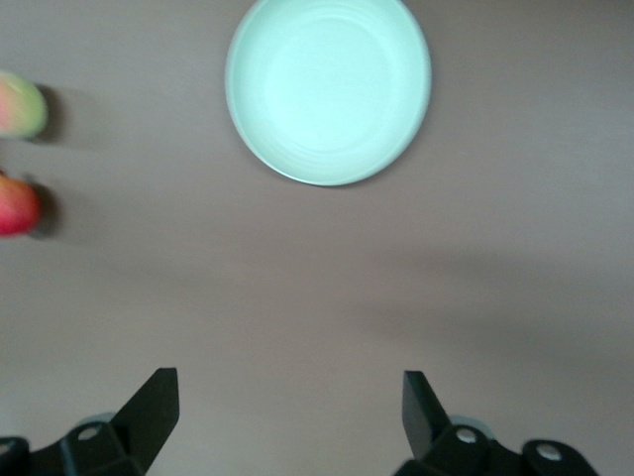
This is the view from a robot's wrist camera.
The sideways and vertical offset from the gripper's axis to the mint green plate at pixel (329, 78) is 1.0 inches right and 8.4 inches up.
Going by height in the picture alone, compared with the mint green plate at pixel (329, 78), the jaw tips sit lower.
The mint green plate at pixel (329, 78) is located 14.9 inches from the end effector's fingertips.
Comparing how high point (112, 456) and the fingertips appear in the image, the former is lower.
